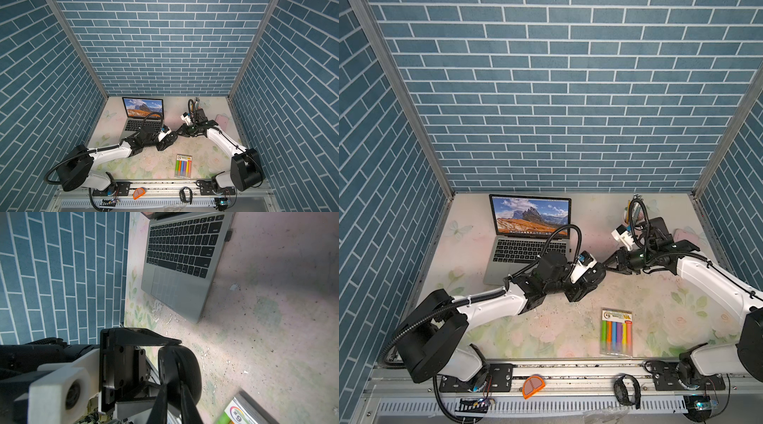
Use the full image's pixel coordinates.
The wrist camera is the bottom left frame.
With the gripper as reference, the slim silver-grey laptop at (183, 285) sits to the right.
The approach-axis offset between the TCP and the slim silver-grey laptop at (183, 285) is 241 mm.
